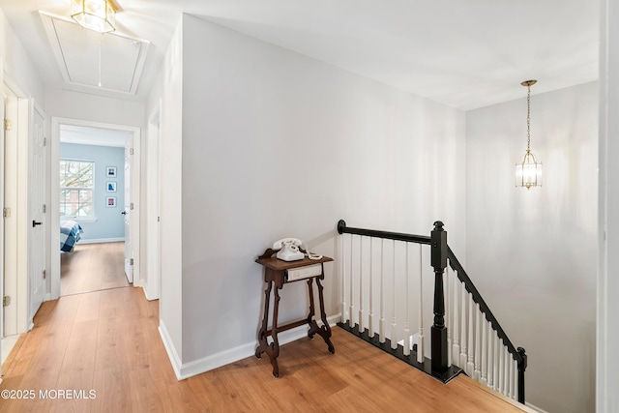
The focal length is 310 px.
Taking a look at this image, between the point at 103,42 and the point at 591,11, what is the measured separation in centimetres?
345

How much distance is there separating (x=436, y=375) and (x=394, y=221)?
1.68m

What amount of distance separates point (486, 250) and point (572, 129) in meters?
1.70

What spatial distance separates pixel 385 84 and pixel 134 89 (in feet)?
8.84

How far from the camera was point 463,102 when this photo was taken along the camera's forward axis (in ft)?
13.0

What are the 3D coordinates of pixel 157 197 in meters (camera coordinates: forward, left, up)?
(3.33, 1.63, 0.09)

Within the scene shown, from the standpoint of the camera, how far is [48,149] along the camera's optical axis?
3.34 metres

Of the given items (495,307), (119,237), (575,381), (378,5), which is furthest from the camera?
(119,237)

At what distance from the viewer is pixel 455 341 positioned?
233 cm

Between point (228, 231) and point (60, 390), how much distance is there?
1.36 metres

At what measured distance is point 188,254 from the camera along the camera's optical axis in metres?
2.07

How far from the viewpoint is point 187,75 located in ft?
6.79

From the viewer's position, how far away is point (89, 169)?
736 cm

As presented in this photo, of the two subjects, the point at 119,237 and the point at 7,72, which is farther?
the point at 119,237

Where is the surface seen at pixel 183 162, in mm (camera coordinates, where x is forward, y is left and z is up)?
(2051, 833, 287)

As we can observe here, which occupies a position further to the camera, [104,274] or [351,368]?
[104,274]

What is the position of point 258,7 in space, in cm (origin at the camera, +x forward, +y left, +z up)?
(202, 33, 129)

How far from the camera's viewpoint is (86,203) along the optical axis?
7.38m

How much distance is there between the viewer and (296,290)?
2.62m

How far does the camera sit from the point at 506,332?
395cm

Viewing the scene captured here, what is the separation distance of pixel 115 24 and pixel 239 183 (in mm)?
1384

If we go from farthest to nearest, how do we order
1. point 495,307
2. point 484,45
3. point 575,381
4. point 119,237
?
point 119,237 > point 495,307 > point 575,381 > point 484,45

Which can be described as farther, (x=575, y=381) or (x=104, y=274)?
(x=104, y=274)
